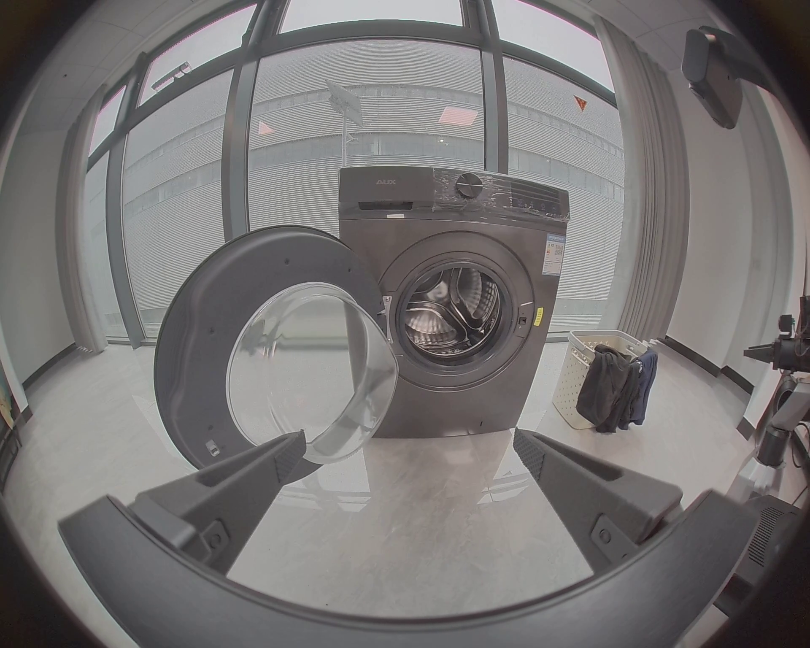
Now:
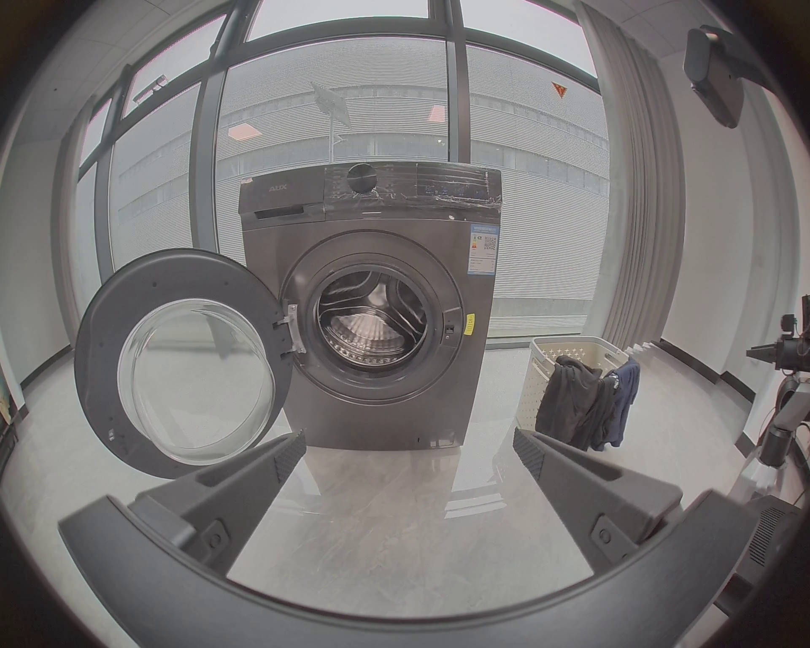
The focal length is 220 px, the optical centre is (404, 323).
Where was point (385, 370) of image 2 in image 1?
[460, 358]
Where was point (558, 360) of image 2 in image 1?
[597, 348]
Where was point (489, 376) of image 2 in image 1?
hidden
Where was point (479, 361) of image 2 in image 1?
[540, 350]
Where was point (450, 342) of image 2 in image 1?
[521, 332]
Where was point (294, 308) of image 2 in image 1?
[388, 299]
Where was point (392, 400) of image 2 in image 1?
[466, 386]
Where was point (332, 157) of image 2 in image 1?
[375, 156]
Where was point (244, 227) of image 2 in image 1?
[342, 216]
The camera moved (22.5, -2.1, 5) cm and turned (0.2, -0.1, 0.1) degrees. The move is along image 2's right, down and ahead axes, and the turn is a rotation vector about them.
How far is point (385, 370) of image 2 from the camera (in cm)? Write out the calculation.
Match in image 1: (460, 358)
Lens distortion: small
With the camera's turn undone = (460, 358) rotated by (-0.2, 0.1, -0.1) degrees = (461, 359)
Shift in x = 461 - 385 = 76 px
Pixels from centre = 461 - 404 = 57 px
Depth = (focal length * move right - pixels from centre * move ahead) / shift = (220 * 22.5 - 57 * 5) / 76 = (4950 - 285) / 76 = 4665 / 76 = 61.4 cm
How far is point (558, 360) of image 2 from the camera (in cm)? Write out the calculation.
Match in image 1: (597, 348)
Lens distortion: too large to triangulate
Depth by eye ≈ 57.0 cm
